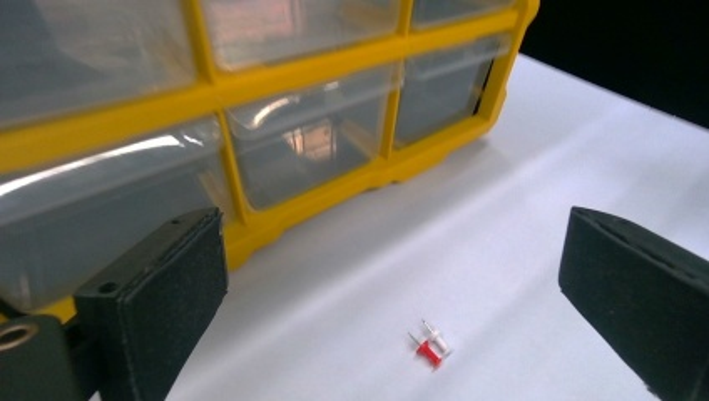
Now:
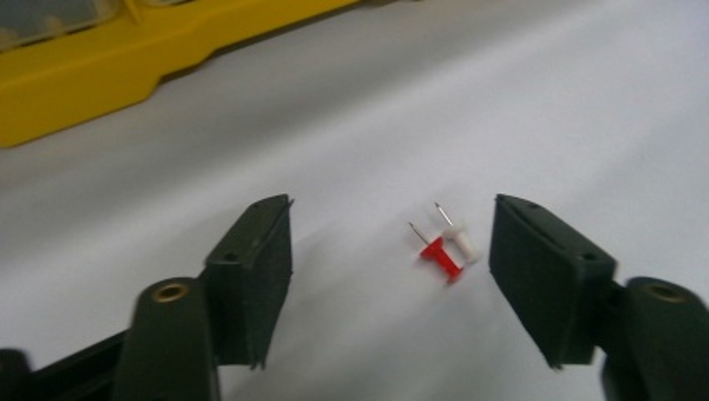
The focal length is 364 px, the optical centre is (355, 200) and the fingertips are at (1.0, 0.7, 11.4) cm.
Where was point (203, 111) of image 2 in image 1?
[278, 269]
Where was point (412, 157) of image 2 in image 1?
[405, 290]
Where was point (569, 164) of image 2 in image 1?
[501, 288]
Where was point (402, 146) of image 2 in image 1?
[398, 283]
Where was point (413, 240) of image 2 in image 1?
[411, 343]
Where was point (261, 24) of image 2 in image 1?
[310, 213]
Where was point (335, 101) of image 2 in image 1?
[354, 256]
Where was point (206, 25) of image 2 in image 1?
[281, 220]
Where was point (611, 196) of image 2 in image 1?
[527, 306]
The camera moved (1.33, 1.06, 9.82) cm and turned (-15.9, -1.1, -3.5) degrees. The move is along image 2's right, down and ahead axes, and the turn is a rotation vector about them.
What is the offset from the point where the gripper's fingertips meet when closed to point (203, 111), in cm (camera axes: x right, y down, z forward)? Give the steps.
Same point in image 1: (278, 269)
Lens distortion: small
Without the rotation = (278, 269) rotated by (15.9, 1.1, 3.5) degrees = (285, 163)
Disparity in x = 285 - 203 = 82 px
Pixels from centre = 285 - 355 = -70 px
Depth = (focal length × move right - pixels from centre × move ahead) / disparity = (364 × 1.33 - (-70) × 9.82) / 82 = (484.12 - (-687.4)) / 82 = 1171.52 / 82 = 14.3 cm
Right of the camera = (x - centre x) × depth / focal length = (203 - 355) × 14.3 / 364 = -6.0 cm
Down from the camera = (y - centre y) × depth / focal length = (111 - 200) × 14.3 / 364 = -3.5 cm
From the fingertips = (right, down, depth) - fingertips = (-6.0, -3.5, 14.3) - (1.0, 0.7, 11.4) = (-7.0, -4.2, 2.9) cm
Is that point where the fingertips would close? no
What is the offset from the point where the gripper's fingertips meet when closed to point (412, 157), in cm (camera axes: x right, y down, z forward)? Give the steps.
Same point in image 1: (405, 290)
Lens distortion: small
Without the rotation = (405, 290) rotated by (15.9, 1.1, 3.5) degrees = (408, 190)
Disparity in y = 190 - 157 = 33 px
Pixels from centre = 190 - 200 = -10 px
Depth = (focal length × move down - pixels from centre × move ahead) / disparity = (364 × 1.06 - (-10) × 9.82) / 33 = (385.84 - (-98.2)) / 33 = 484.04 / 33 = 14.7 cm
Right of the camera = (x - centre x) × depth / focal length = (412 - 355) × 14.7 / 364 = 2.3 cm
Down from the camera = (y - centre y) × depth / focal length = (157 - 200) × 14.7 / 364 = -1.7 cm
From the fingertips = (right, down, depth) - fingertips = (2.3, -1.7, 14.7) - (1.0, 0.7, 11.4) = (1.3, -2.4, 3.3) cm
Is that point where the fingertips would close? no
